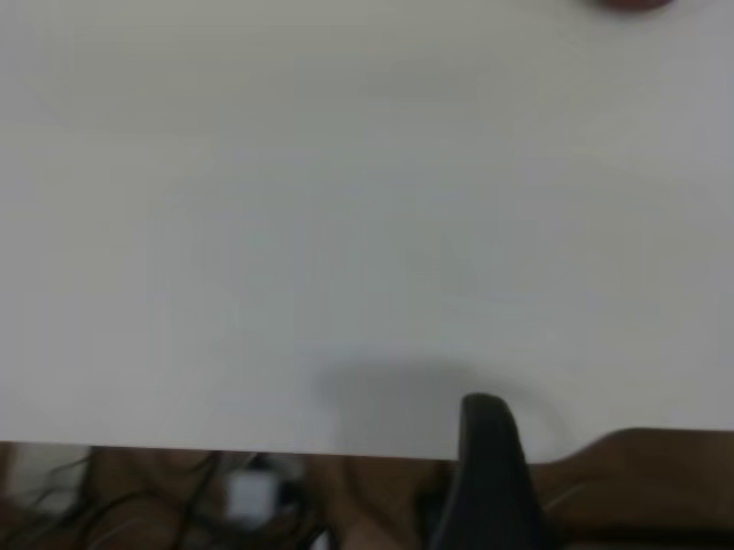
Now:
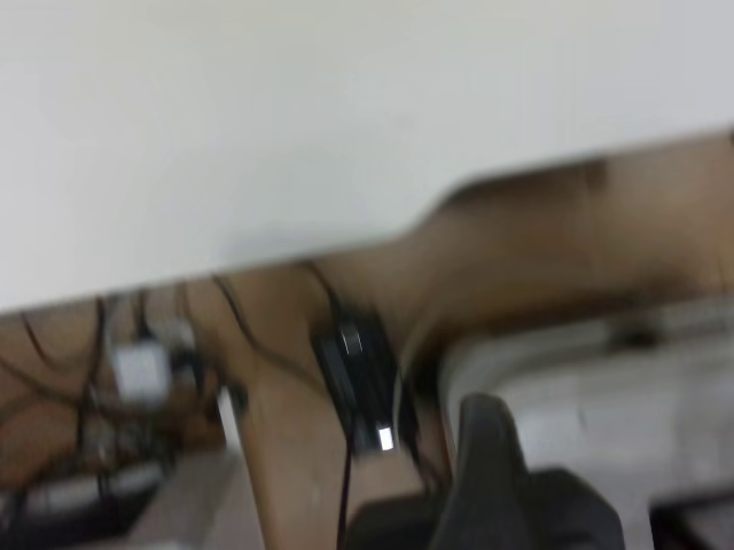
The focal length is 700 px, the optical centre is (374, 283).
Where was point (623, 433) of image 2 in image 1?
out of view
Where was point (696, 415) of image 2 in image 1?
out of view
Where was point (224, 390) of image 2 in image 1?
[322, 532]
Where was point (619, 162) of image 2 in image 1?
out of view
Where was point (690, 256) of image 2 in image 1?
out of view
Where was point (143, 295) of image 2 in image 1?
hidden
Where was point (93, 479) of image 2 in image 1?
out of view
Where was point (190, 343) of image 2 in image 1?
[300, 475]
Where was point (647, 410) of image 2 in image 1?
out of view
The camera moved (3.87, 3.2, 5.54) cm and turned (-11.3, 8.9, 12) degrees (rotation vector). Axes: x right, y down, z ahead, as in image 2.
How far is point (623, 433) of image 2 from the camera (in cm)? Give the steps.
In image 1: out of view, so can't triangulate
Depth: about 82.5 cm
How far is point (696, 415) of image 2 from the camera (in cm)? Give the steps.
In image 1: out of view, so can't triangulate
Depth: about 82.5 cm
